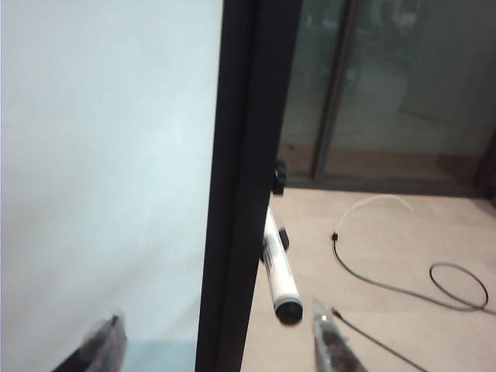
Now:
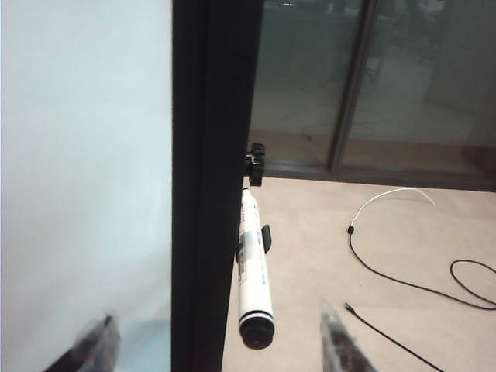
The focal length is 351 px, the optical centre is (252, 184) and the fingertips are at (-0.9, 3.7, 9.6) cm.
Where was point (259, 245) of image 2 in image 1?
[280, 244]
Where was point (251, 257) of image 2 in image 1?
[277, 254]
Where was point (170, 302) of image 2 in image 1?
[199, 299]
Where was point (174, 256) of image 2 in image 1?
[207, 258]
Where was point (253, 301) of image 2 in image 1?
[284, 289]
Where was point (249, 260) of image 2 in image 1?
[275, 256]
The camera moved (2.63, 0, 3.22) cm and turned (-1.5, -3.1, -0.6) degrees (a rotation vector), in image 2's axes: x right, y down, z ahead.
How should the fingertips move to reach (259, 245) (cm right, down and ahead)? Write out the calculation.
In image 1: (280, 244)
Lens distortion: small
Without the rotation = (280, 244) rotated by (1.5, 3.1, 0.6) degrees = (298, 235)
Parallax in x = 298 - 259 = 39 px
Pixels from centre = 298 - 252 = 46 px
Depth = (focal length × move right - pixels from centre × move ahead) / parallax = (351 × 2.63 - 46 × 3.22) / 39 = (923.13 - 148.12) / 39 = 775.01 / 39 = 19.9 cm
Right of the camera = (x - centre x) × depth / focal length = (259 - 252) × 19.9 / 351 = 0.4 cm
Down from the camera = (y - centre y) × depth / focal length = (245 - 184) × 19.9 / 351 = 3.5 cm
Offset = (right, down, depth) - fingertips = (0.4, 3.5, 19.9) - (-0.9, 3.7, 9.6) = (1.3, -0.2, 10.3) cm
Would closing now pinch that exact spot? no
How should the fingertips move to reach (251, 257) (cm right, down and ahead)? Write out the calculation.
In image 1: (277, 254)
Lens distortion: small
Without the rotation = (277, 254) rotated by (1.5, 3.1, 0.6) degrees = (295, 245)
Parallax in x = 295 - 251 = 44 px
Pixels from centre = 295 - 252 = 43 px
Depth = (focal length × move right - pixels from centre × move ahead) / parallax = (351 × 2.63 - 43 × 3.22) / 44 = (923.13 - 138.46) / 44 = 784.67 / 44 = 17.8 cm
Right of the camera = (x - centre x) × depth / focal length = (251 - 252) × 17.8 / 351 = -0.1 cm
Down from the camera = (y - centre y) × depth / focal length = (257 - 184) × 17.8 / 351 = 3.7 cm
Offset = (right, down, depth) - fingertips = (-0.1, 3.7, 17.8) - (-0.9, 3.7, 9.6) = (0.8, 0.0, 8.2) cm
Would closing now pinch that exact spot? no
